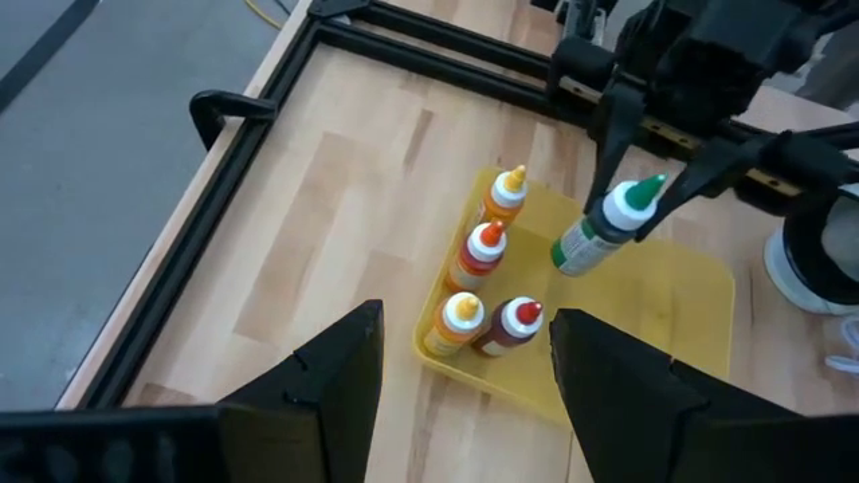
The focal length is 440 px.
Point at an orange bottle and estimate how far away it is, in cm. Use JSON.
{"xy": [502, 201], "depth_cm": 35.5}
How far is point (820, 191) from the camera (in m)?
0.26
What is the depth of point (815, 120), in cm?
58.8
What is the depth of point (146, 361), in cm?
34.5
